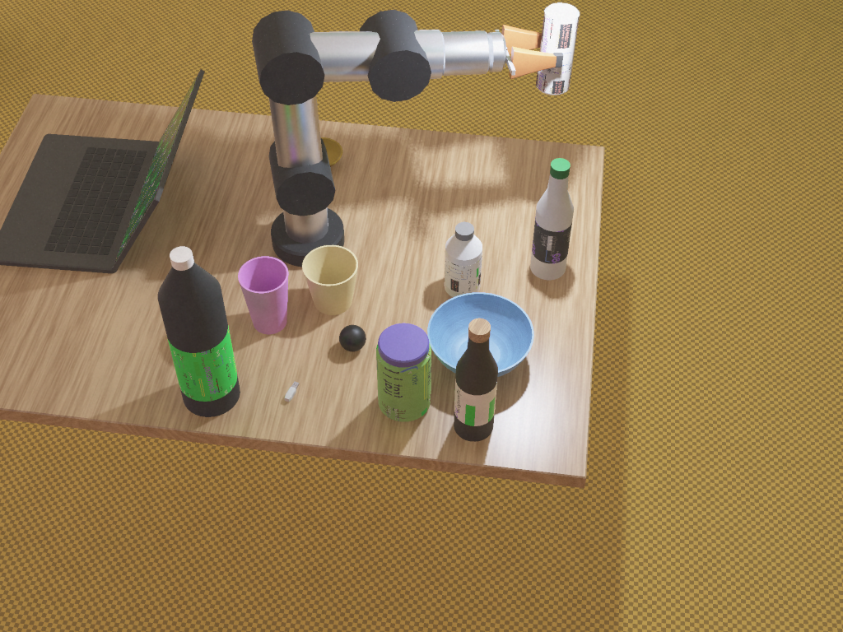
Does the gap between the lens and the bottle at 198,336 exceed 0.7m? Reply YES or NO.
Answer: YES
Is the spot at pixel 258,499 in excess of 3.6m from the lens? Reply YES or NO.
Answer: NO
How far is the bottle at 198,336 to the can at 558,42?
Answer: Measured point to point, the bottle at 198,336 and the can at 558,42 are 0.70m apart.
